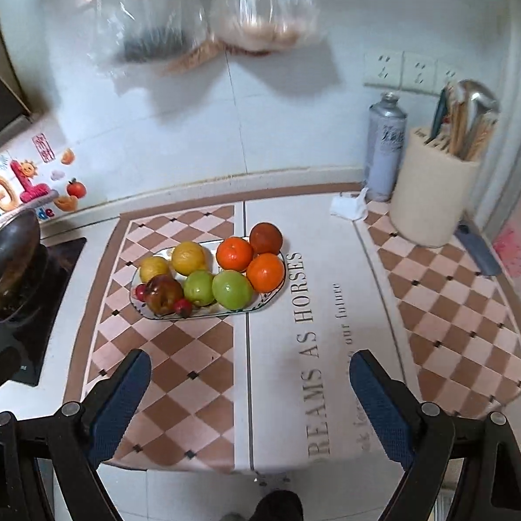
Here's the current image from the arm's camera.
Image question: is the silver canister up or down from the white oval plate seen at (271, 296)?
up

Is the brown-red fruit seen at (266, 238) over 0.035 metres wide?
yes

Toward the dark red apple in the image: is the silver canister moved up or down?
down

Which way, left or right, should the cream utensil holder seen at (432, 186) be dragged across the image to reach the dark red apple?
left

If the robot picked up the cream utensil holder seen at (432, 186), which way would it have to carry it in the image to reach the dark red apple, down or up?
down

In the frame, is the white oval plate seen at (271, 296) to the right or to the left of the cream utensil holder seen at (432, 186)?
left

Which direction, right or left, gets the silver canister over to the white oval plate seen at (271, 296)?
left

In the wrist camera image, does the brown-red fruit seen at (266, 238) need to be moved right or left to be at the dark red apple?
left

